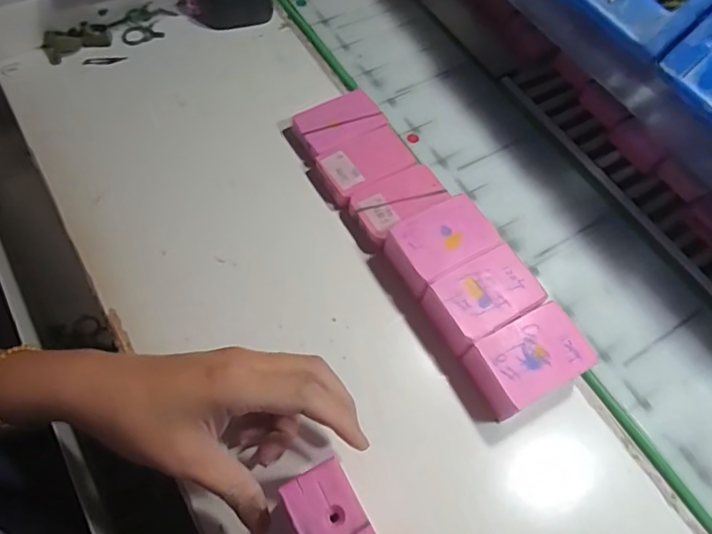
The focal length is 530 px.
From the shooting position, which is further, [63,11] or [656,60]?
[63,11]

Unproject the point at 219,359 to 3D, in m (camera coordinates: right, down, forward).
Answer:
(-0.074, 0.050, 0.285)

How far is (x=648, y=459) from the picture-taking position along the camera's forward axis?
1.155ft

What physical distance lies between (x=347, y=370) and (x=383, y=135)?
195mm

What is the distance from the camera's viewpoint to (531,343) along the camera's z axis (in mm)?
339

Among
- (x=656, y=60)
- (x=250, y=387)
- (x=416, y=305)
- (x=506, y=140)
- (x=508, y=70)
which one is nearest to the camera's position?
(x=250, y=387)

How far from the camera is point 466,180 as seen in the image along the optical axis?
0.432 m

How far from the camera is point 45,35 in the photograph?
46.5 cm

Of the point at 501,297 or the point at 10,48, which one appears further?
the point at 10,48

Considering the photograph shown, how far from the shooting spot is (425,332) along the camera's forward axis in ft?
1.233

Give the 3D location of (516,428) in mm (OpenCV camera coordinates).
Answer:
(106, 106, 352)

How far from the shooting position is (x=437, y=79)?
1.572 feet

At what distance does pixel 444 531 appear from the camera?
0.321 metres

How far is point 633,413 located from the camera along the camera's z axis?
1.165 feet

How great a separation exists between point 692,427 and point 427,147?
0.277 meters

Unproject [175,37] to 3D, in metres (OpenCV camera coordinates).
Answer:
(-0.172, -0.218, 0.499)

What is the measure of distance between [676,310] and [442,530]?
0.235m

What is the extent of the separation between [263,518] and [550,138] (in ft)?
1.246

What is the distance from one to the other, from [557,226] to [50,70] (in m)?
0.460

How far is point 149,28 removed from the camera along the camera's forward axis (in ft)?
1.618

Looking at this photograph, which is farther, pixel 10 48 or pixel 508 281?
pixel 10 48

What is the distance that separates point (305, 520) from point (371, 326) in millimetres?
148

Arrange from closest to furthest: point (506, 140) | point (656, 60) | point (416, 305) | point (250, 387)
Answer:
point (250, 387)
point (656, 60)
point (416, 305)
point (506, 140)
